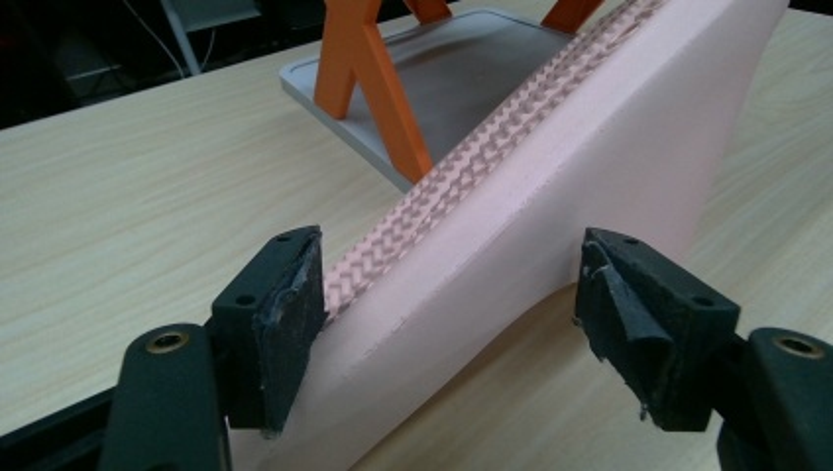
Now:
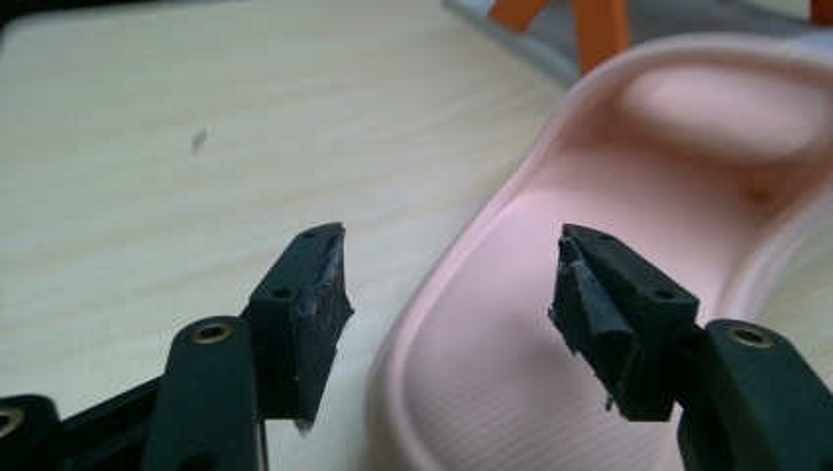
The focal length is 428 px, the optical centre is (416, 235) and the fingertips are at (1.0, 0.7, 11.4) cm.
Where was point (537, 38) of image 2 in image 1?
[356, 123]
